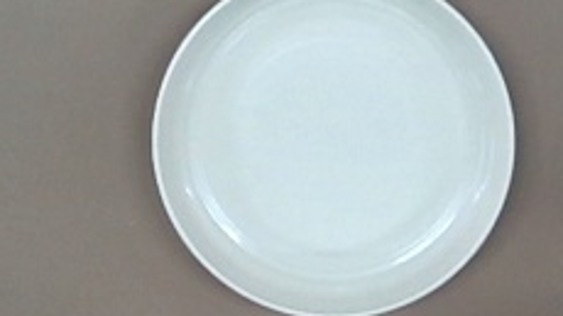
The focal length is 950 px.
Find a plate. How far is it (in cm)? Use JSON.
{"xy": [331, 111], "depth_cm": 53.4}
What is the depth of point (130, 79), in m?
0.54
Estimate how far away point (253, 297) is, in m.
0.54
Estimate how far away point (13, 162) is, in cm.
54.8
